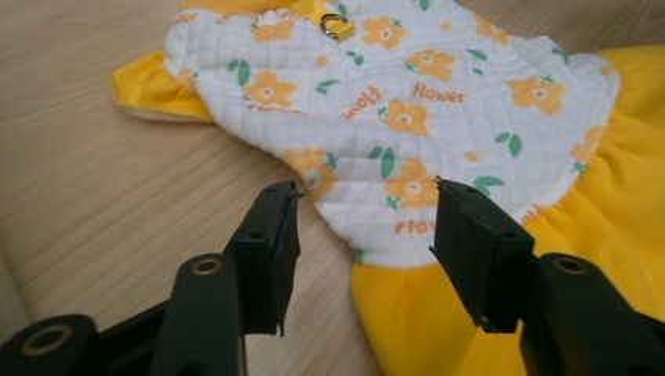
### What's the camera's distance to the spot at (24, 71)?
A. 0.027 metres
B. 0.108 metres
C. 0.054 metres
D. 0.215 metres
D.

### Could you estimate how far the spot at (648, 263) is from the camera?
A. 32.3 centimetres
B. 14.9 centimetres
B.

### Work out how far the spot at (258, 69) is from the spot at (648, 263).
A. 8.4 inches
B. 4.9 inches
A.

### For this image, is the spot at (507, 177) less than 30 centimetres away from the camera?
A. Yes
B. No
A.

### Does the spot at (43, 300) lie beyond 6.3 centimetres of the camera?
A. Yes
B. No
A.

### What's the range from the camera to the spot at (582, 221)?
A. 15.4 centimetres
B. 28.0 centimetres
A.

